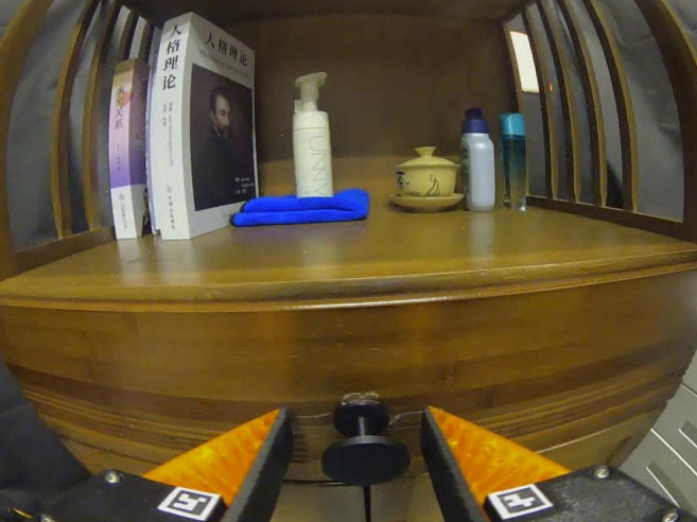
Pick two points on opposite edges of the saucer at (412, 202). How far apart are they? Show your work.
True span ≈ 7.5 cm
Edges: (393, 203), (461, 202)
Span in pixels = √((461 − 393)² + (203 − 202)²) = 68 px
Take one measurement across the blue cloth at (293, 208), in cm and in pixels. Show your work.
True span ≈ 13.3 cm
Edges: (237, 213), (368, 203)
Span in pixels = √((368 − 237)² + (213 − 203)²) = 131 px
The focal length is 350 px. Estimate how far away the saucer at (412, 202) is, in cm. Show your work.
Depth = focal length × true span / span in pixels = 350 × 7.5 / 68 = 38.6 cm
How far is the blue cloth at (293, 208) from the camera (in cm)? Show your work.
Depth = focal length × true span / span in pixels = 350 × 13.3 / 131 = 35.5 cm
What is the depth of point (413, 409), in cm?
14.9
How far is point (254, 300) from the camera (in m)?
0.143
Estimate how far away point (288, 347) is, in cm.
14.2
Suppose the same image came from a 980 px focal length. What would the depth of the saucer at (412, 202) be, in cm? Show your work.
Depth = focal length × true span / span in pixels = 980 × 7.5 / 68 = 108.1 cm
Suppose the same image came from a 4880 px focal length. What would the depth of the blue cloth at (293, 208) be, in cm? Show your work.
Depth = focal length × true span / span in pixels = 4880 × 13.3 / 131 = 495.5 cm
